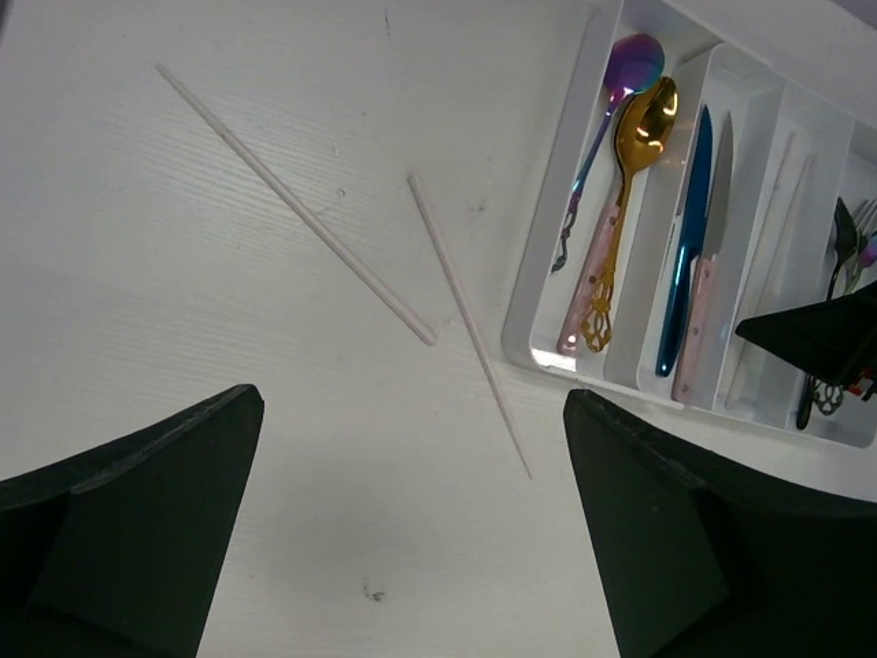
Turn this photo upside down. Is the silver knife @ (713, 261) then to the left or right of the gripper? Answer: Left.
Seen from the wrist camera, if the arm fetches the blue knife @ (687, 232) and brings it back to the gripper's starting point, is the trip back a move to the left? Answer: Yes.
